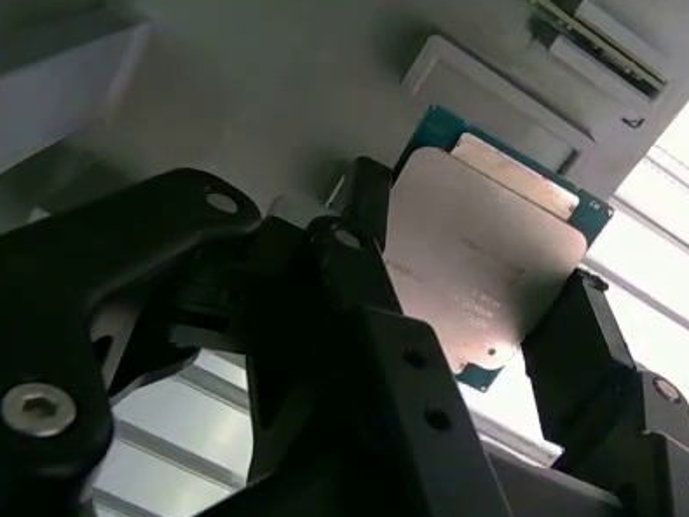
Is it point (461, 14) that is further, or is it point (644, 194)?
point (644, 194)

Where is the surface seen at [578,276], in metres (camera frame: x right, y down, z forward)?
(0.049, 0.004, 0.141)

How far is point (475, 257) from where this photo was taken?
141 millimetres

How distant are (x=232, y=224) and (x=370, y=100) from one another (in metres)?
0.11

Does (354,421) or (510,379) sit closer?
(354,421)

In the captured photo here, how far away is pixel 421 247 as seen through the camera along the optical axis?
142 millimetres

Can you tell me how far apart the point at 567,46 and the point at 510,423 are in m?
0.15

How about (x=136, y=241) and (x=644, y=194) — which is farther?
(x=644, y=194)

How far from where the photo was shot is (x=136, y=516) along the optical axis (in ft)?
0.98

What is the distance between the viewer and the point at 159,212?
10.1 centimetres

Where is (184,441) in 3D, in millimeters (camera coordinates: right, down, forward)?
(-62, 72, 277)

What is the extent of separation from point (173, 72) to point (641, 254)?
15.8 centimetres

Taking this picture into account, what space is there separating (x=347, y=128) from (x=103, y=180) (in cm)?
7.9

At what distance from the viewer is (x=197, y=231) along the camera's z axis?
0.10 m

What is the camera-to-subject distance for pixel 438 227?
0.458 ft

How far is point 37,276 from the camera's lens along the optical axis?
0.08 meters

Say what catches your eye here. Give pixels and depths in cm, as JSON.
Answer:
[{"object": "cpu", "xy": [480, 261], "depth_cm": 14.1}]

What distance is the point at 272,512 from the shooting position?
69 mm
